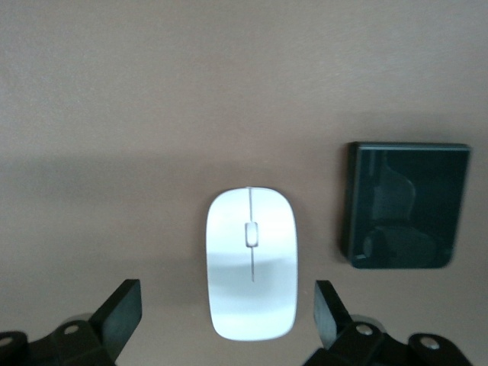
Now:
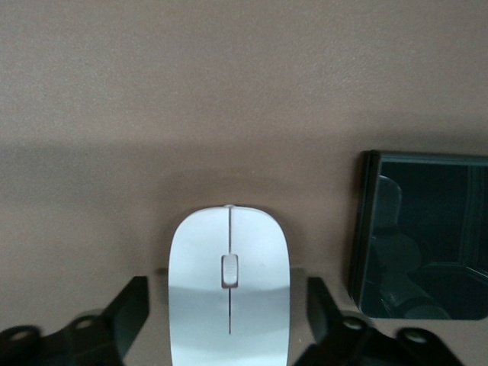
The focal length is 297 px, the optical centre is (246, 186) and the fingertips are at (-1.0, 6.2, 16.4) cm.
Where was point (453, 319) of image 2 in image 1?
[422, 268]
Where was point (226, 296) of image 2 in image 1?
[249, 254]
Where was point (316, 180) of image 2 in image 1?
[312, 166]
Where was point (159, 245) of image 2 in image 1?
[195, 220]
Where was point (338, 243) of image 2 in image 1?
[332, 214]
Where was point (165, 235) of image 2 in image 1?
[200, 212]
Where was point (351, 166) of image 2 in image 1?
[339, 154]
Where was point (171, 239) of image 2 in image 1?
[207, 213]
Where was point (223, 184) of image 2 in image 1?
[243, 171]
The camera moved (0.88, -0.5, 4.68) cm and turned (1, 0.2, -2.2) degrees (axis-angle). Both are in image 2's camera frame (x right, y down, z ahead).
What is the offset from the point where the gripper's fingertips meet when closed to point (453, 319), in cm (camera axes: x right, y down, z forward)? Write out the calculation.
Match in image 1: (422, 268)
Lens distortion: small
Corrected for the turn = (422, 268) rotated by (-1, -0.2, 2.2) degrees = (418, 280)
Disparity in y = 280 - 319 = -39 px
Pixels from centre = 280 - 186 = 94 px
Depth = (focal length * move down - pixels from centre * move ahead) / disparity = (297 * (-0.5) - 94 * 4.68) / (-39) = (-148.5 - 439.92) / (-39) = -588.42 / (-39) = 15.1 cm
Right of the camera ~ 10.7 cm
Down from the camera ~ 6.9 cm
Offset = (right, down, depth) - fingertips = (10.7, 6.9, 15.1) - (-1.0, 6.2, 16.4) = (11.7, 0.7, -1.3) cm
Between the fingers? no
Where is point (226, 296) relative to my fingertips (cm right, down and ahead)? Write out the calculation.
Match in image 1: (249, 254)
Lens distortion: small
Corrected for the turn = (249, 254) rotated by (-1, -0.2, 2.2) degrees = (245, 260)
Disparity in y = 260 - 296 = -36 px
Pixels from centre = 260 - 186 = 74 px
Depth = (focal length * move down - pixels from centre * move ahead) / disparity = (297 * (-0.5) - 74 * 4.68) / (-36) = (-148.5 - 346.32) / (-36) = -494.82 / (-36) = 13.7 cm
Right of the camera = (x - centre x) * depth / focal length = (226 - 246) * 13.7 / 297 = -0.9 cm
Down from the camera = (y - centre y) * depth / focal length = (296 - 186) * 13.7 / 297 = 5.1 cm
Offset = (right, down, depth) - fingertips = (-0.9, 5.1, 13.7) - (-1.0, 6.2, 16.4) = (0.1, -1.1, -2.7) cm
Between the fingers? maybe
